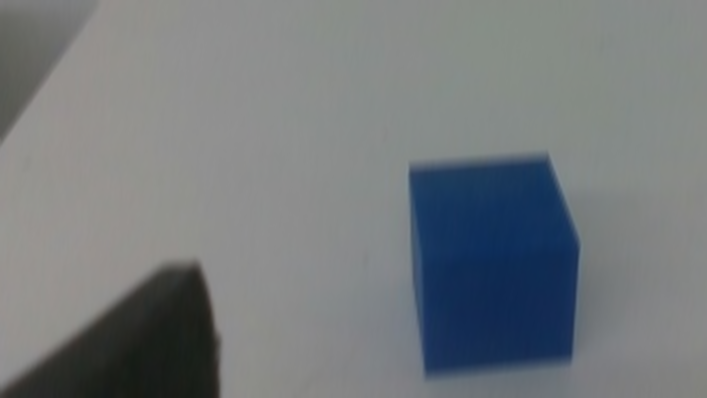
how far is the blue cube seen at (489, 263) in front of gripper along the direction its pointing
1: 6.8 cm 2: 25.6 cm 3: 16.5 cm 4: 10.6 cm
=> 3
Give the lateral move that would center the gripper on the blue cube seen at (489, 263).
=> 0.3 cm left.
